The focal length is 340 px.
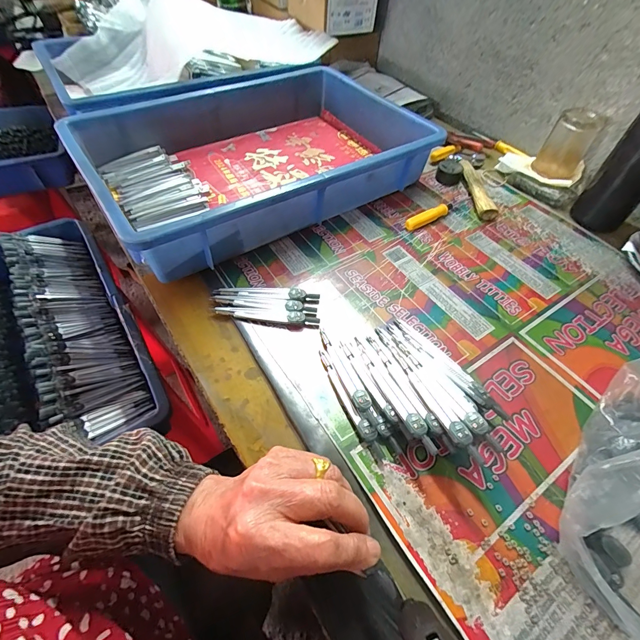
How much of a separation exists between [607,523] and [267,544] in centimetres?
23.9

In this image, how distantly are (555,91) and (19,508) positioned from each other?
0.778m

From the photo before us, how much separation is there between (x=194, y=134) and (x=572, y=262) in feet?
1.863

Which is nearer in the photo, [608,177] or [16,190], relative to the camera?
[608,177]

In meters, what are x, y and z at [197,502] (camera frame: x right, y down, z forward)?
(-0.086, 0.128, 0.242)

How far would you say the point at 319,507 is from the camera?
0.201 m

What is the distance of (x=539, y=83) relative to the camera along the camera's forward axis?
0.525 metres

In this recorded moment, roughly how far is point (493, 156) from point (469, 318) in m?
0.365

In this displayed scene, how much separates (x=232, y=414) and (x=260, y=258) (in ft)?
0.640

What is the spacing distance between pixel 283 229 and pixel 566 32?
476 mm

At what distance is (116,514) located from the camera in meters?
0.230

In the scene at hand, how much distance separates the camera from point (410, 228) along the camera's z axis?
1.507ft

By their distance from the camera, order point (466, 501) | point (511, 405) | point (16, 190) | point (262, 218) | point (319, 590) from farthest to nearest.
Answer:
point (16, 190)
point (262, 218)
point (511, 405)
point (466, 501)
point (319, 590)

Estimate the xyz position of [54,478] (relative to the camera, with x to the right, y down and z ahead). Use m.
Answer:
(-0.190, 0.113, 0.246)

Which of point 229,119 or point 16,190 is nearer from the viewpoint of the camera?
point 229,119

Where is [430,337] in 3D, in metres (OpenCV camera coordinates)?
(0.116, 0.018, 0.360)

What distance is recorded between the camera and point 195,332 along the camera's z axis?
34.8cm

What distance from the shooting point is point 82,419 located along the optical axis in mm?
400

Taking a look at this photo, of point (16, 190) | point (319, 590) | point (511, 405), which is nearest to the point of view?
point (319, 590)

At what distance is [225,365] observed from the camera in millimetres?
328

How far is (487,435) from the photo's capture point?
0.260 m

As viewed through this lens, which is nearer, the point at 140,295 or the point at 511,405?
the point at 511,405

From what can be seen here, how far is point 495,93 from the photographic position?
578 millimetres
